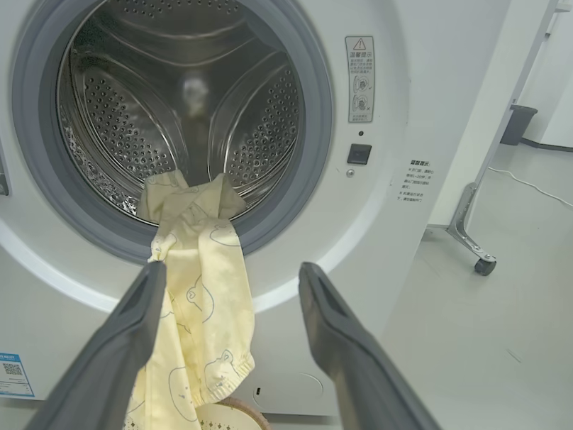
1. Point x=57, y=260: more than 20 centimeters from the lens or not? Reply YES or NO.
YES
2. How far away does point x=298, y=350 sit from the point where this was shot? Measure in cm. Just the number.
51
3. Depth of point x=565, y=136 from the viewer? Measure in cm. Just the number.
331
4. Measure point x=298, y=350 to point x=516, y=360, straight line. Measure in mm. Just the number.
671
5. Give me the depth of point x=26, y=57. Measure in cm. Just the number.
31
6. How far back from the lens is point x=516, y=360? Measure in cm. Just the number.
88
